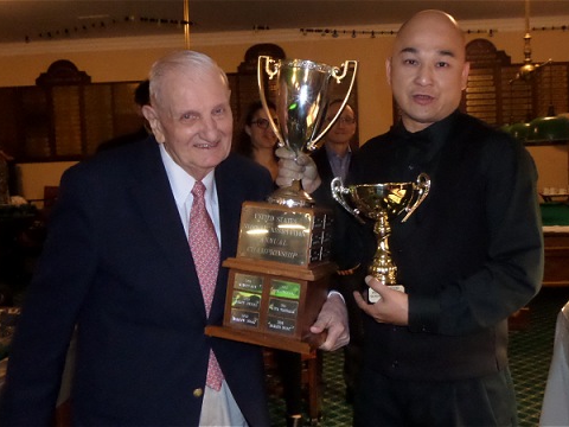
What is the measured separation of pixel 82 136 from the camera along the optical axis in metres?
9.61

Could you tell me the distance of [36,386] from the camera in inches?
57.3

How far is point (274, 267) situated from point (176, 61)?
54 centimetres

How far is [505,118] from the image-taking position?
8.86 meters

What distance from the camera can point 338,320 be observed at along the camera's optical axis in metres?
1.68

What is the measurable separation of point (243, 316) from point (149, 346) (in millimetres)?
232

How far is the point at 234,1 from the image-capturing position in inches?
287

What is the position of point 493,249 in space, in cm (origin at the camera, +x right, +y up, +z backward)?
(53, -9, -155)

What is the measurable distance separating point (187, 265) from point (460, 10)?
753cm

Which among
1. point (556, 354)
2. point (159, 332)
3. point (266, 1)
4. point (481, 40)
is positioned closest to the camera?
point (159, 332)

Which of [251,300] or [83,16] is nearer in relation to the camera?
[251,300]

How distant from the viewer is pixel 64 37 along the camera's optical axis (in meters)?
9.21

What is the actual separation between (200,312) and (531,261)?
2.70 ft

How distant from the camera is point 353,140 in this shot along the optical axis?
9.00 meters

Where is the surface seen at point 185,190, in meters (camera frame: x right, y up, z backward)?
(-0.25, 0.06, -1.56)

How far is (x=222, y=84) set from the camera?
4.97 feet

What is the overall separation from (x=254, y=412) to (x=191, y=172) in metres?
0.63

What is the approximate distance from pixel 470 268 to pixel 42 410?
1106 mm

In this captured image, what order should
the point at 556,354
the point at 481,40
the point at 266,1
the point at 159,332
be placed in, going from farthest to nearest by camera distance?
the point at 481,40 > the point at 266,1 > the point at 556,354 > the point at 159,332

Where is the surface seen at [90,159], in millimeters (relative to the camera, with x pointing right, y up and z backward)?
(-474, 132, -1529)

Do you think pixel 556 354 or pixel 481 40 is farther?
pixel 481 40

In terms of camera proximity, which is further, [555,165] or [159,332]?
[555,165]

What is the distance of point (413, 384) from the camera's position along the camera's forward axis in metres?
1.63
